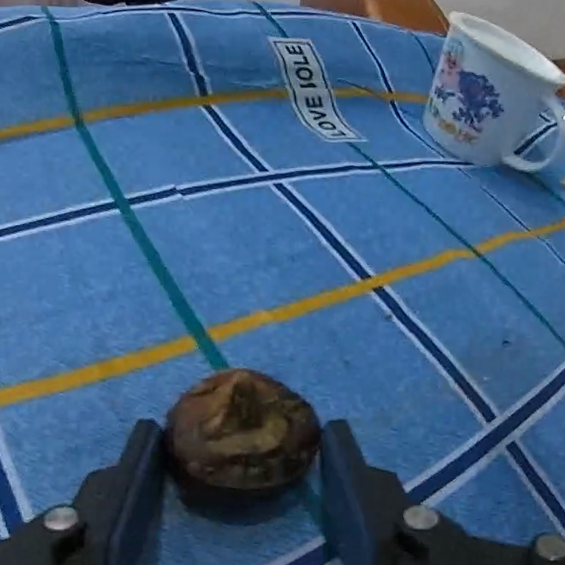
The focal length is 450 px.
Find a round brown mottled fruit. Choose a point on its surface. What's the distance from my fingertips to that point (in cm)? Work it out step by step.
Where the fingertips would meet: at (240, 436), depth ≈ 13.1 cm
Round brown mottled fruit: at (244, 438), depth ≈ 10.7 cm
Forward = object depth - fingertip depth = 10.7 - 13.1 = -2.4 cm
Right of the fingertips ≈ 0.1 cm
Down from the fingertips ≈ -0.6 cm
Straight-line distance = sqrt(forward^2 + right^2 + down^2) = sqrt((-2.4)^2 + 0.1^2 + (-0.6)^2) = 2.5 cm
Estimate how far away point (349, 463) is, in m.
0.096
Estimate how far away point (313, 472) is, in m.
0.126
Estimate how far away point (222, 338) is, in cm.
15.2
